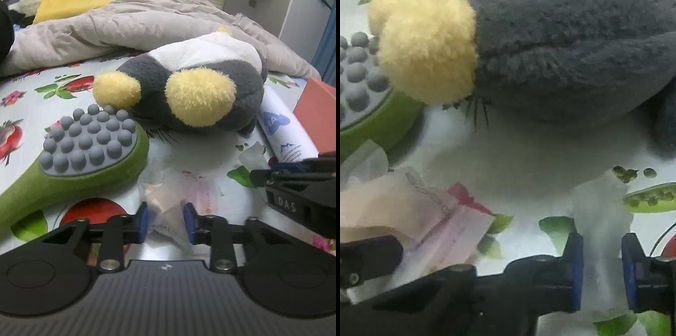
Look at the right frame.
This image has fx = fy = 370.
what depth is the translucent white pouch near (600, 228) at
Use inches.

6 inches

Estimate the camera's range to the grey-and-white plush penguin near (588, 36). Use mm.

140 millimeters

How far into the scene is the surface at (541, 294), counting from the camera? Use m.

0.09 meters

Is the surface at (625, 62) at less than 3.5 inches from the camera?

No

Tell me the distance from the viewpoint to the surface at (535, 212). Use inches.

8 inches

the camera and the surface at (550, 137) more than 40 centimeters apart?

No

